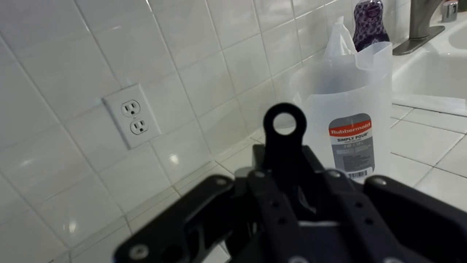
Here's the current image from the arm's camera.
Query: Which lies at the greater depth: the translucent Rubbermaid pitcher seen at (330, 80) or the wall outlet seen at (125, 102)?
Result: The wall outlet
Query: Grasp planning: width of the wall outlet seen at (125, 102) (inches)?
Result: About 2.7 inches
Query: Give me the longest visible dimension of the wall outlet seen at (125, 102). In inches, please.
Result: About 4.4 inches
